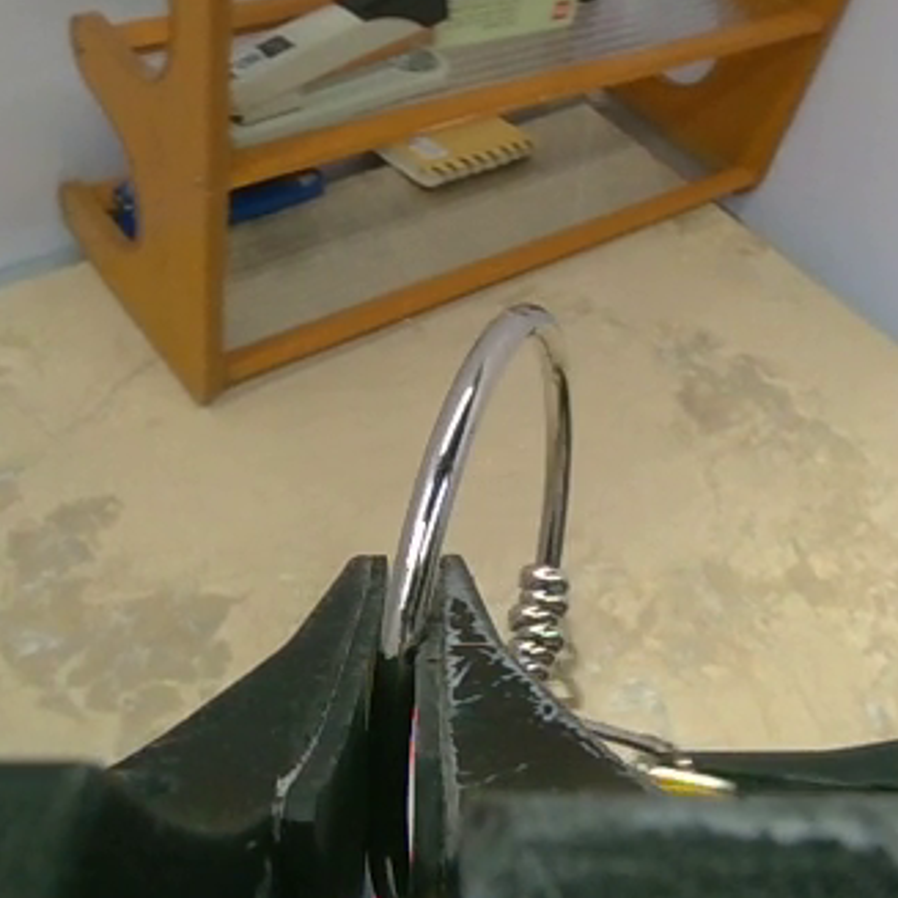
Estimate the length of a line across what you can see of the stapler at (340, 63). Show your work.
Physical size ≈ 5.4 cm
Opposite edges: (322, 6), (356, 111)
Apparent size = √((356 − 322)² + (111 − 6)²) = 110 px
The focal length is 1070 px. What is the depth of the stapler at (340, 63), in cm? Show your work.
Depth = focal length × physical size ÷ apparent size = 1070 × 5.4 ÷ 110 = 52.5 cm
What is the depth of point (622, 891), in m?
0.031
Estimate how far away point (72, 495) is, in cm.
55.6
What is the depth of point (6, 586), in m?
0.513
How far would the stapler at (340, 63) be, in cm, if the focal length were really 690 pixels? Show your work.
Depth = focal length × physical size ÷ apparent size = 690 × 5.4 ÷ 110 = 33.9 cm
